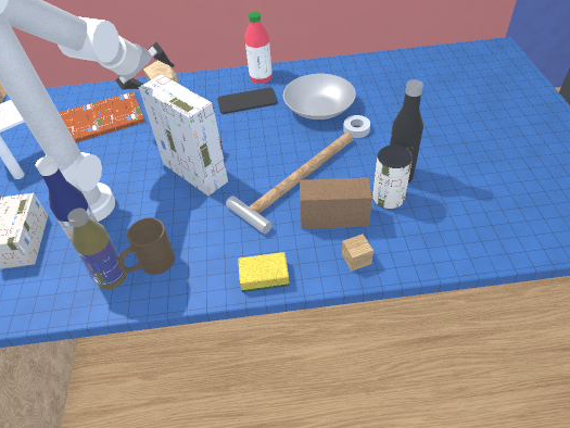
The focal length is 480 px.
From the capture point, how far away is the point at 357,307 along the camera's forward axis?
1.73m

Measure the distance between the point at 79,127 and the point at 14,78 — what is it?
46.8 cm

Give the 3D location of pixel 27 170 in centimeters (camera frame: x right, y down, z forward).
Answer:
(-60.7, -10.4, 114.0)

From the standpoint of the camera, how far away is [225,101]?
126.3 cm

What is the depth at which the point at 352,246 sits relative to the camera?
2.909 feet

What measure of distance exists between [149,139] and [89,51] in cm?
34.5

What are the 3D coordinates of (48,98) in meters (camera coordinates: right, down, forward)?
(-0.405, -0.198, 0.824)

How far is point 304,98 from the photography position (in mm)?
1257

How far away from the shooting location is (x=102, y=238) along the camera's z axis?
0.82 meters

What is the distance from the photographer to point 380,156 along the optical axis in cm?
92.3

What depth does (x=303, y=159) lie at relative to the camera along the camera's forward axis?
3.646 ft

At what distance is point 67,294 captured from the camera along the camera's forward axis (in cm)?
90.0

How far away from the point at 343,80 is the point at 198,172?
1.567 feet

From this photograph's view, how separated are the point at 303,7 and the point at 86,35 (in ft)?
2.21

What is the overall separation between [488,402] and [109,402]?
3.879 feet

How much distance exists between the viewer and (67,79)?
140.9cm

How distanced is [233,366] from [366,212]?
2.963 feet

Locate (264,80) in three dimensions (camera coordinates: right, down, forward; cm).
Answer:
(-5.6, -36.4, 131.9)
